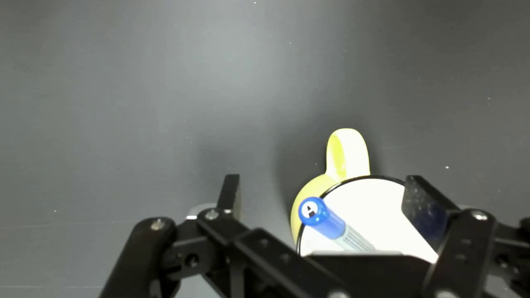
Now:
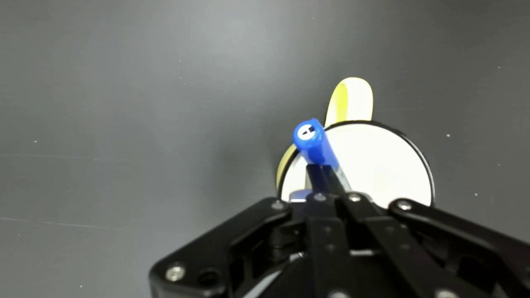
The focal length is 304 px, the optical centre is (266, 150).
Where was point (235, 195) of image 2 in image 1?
hidden
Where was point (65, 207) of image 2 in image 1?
[88, 270]
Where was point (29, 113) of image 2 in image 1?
[47, 184]
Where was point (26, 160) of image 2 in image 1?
[48, 229]
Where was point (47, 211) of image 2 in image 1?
[72, 276]
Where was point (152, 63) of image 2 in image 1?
[160, 126]
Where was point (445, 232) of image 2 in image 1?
on the gripper
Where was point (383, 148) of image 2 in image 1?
[386, 204]
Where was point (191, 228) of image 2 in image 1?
hidden
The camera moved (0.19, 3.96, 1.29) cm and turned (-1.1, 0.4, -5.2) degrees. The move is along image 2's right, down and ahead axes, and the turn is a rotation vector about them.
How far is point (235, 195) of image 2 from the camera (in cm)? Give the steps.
Same point in image 1: hidden, so can't triangulate
Depth ≈ 27.0 cm
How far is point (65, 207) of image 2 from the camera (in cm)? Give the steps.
Same point in image 1: (88, 270)
Lens distortion: small
With the camera's turn undone = (88, 270) rotated by (1.1, -0.4, 5.2) degrees = (76, 247)
Disparity in y = 247 − 207 = 40 px
Pixels from centre = 247 − 150 = 97 px
Depth = (focal length × move down − pixels from centre × move ahead) ÷ disparity = (304 × 3.96 − 97 × 1.29) ÷ 40 = (1203.84 − 125.13) ÷ 40 = 1078.71 ÷ 40 = 27.0 cm
